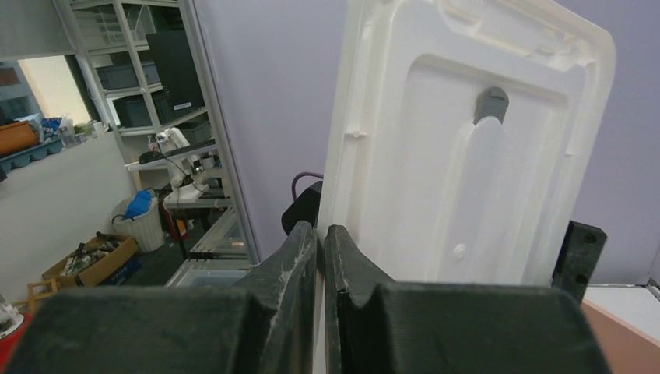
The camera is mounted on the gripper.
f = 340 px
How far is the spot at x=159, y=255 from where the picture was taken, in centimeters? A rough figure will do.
270 cm
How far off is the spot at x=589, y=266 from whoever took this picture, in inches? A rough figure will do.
10 in
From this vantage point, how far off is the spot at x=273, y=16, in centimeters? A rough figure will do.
72 cm
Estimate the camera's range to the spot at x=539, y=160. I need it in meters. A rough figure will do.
0.19 m
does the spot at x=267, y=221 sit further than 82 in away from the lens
no
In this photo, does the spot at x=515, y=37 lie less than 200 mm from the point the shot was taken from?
yes
